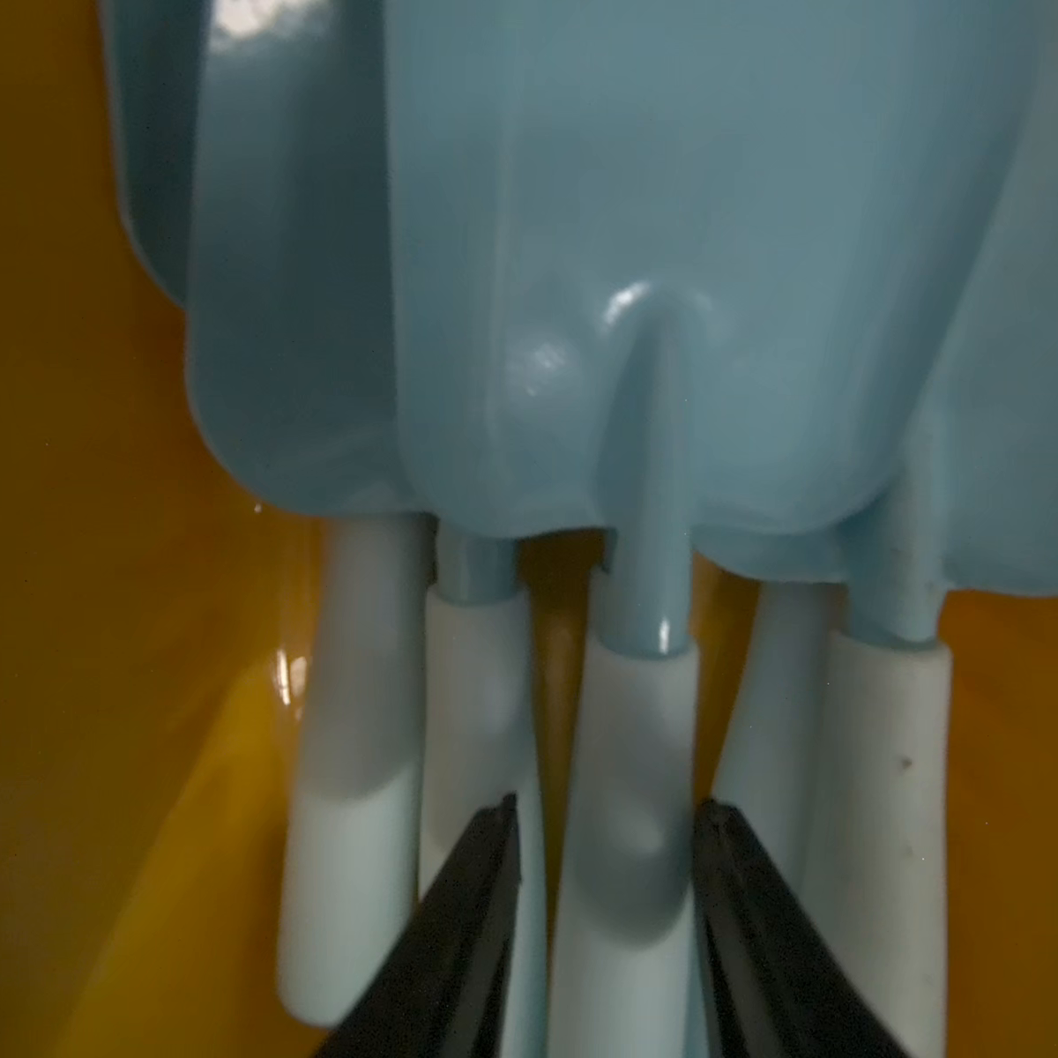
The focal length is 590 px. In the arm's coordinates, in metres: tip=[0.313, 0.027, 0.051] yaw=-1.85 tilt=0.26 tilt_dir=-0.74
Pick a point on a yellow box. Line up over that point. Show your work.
Yellow box: at (18, 597)
Spot straight below the gripper: (595, 843)
Gap right in the image: about -0.068 m
Gap up in the image: about 0.047 m
Image right, in the arm's axes = (cos(yaw), sin(yaw)) = (cos(-1.85), sin(-1.85)) = (-0.276, -0.961)
Image up, in the arm's axes = (-sin(yaw), cos(yaw)) = (0.961, -0.276)
Move = gap right * image right + gap up * image up = -0.068 * (-0.276, -0.961) + 0.047 * (0.961, -0.276) = (0.064, 0.052) m
Goal = tip + move = (0.313, 0.027) + (0.064, 0.052) = (0.377, 0.079) m
Distance to move = sqrt(0.064^2 + 0.052^2) = 0.082 m
Lined up already (within 0.02 m)? 0.082 >= 0.02, so no
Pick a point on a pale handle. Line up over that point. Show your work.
Pale handle: at (871, 890)
Spot straight below the gripper: (595, 843)
Gap right in the image: about 0.041 m
Gap up in the image: about -0.001 m
Image right, in the arm's axes = (cos(yaw), sin(yaw)) = (cos(-1.85), sin(-1.85)) = (-0.276, -0.961)
Image up, in the arm's axes = (-sin(yaw), cos(yaw)) = (0.961, -0.276)
Move = gap right * image right + gap up * image up = 0.041 * (-0.276, -0.961) + (-0.001) * (0.961, -0.276) = (-0.012, -0.039) m
Goal = tip + move = (0.313, 0.027) + (-0.012, -0.039) = (0.301, -0.012) m
Distance to move = sqrt((-0.012)^2 + (-0.039)^2) = 0.041 m
Lined up already (within 0.02 m)? 0.041 >= 0.02, so no
